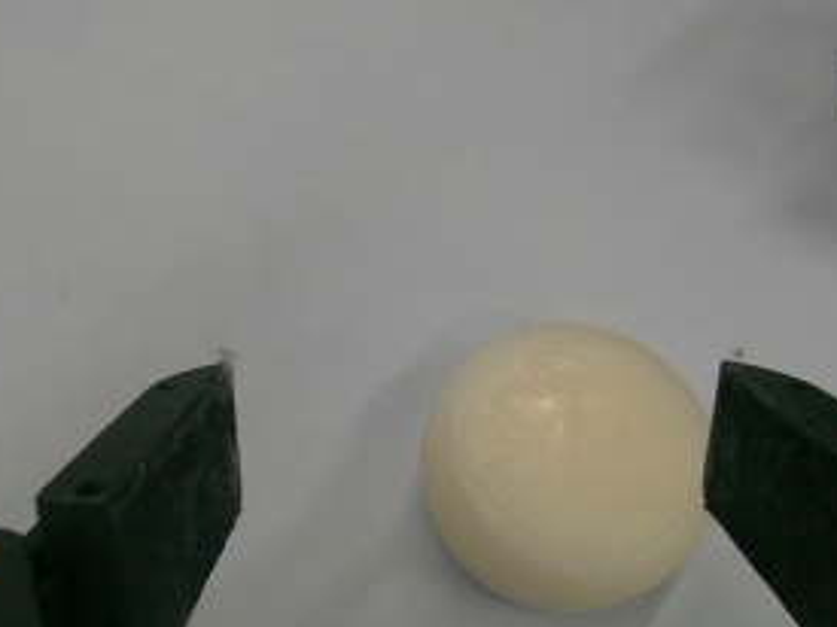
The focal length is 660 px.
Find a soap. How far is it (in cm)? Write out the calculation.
Pixel: (567, 430)
Endpoints: (566, 327), (566, 610)
Apparent size = 610 - 327 = 283 px
True size: about 6.5 cm
Distance from the camera = focal length * true size / apparent size = 660 * 6.5 / 283 = 15.2 cm
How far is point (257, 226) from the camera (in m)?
0.222
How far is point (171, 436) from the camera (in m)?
0.079
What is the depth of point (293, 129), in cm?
24.7
